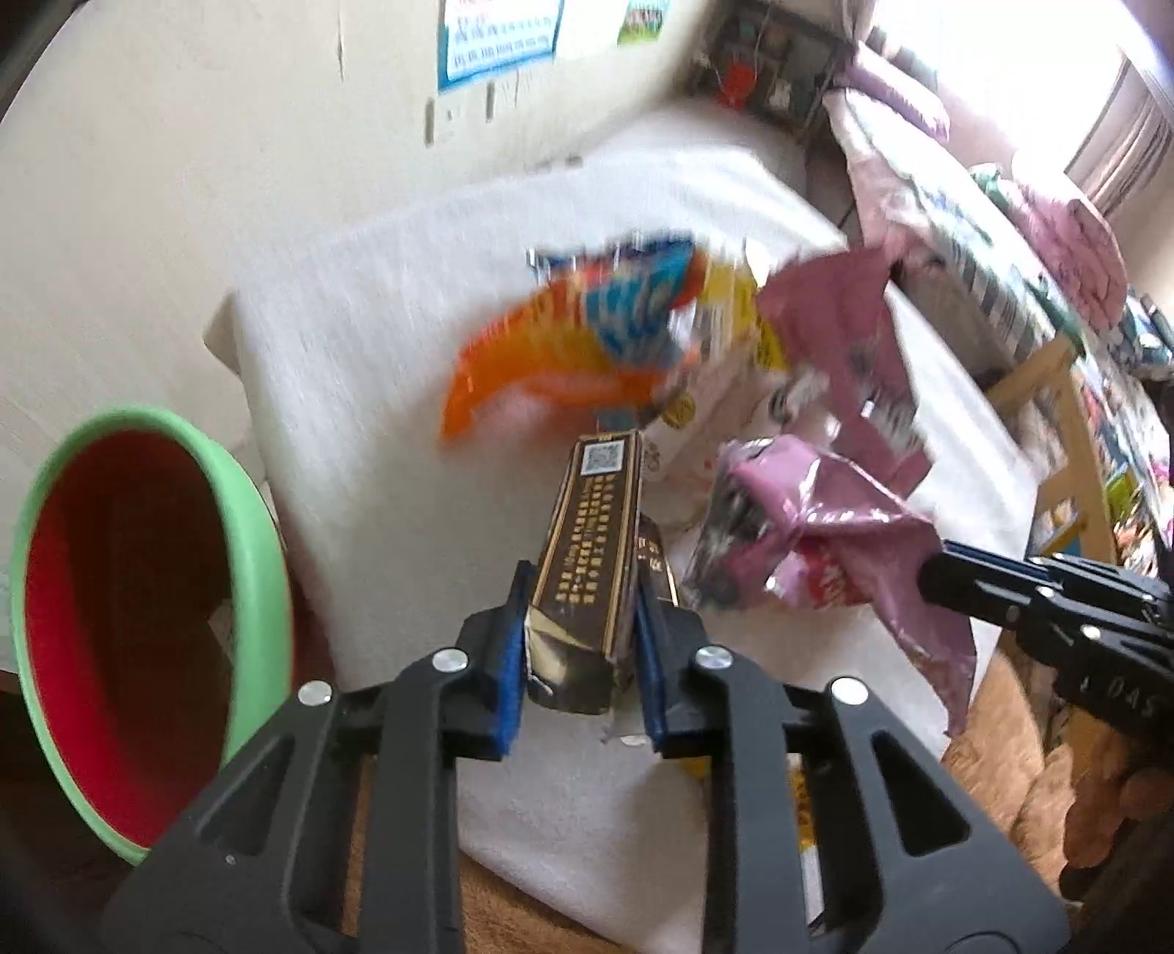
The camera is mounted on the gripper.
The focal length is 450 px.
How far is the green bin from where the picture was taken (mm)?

146mm

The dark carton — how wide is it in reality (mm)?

23mm

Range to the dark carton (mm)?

105mm

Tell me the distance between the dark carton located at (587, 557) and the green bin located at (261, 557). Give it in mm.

139mm

